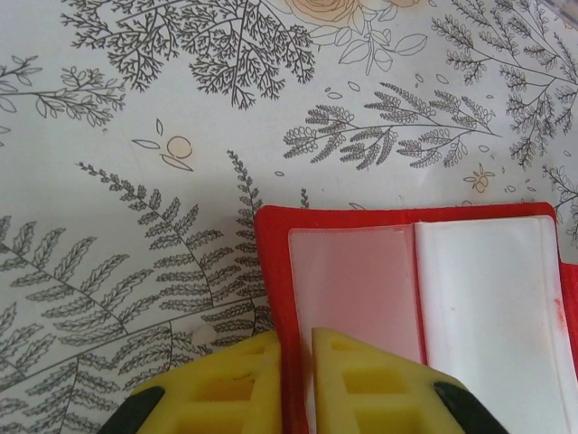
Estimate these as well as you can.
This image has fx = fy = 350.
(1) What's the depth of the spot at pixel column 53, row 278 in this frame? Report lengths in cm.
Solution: Roughly 9.4 cm.
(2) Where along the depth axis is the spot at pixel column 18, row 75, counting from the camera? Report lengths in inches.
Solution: It's about 3.8 in away.
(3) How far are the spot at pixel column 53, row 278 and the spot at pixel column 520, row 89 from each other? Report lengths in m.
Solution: That's roughly 0.214 m.
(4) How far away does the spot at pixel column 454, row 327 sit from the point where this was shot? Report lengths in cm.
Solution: Estimated at 13.4 cm.
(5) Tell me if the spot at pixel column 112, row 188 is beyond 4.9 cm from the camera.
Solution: Yes
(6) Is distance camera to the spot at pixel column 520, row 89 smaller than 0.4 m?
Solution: Yes
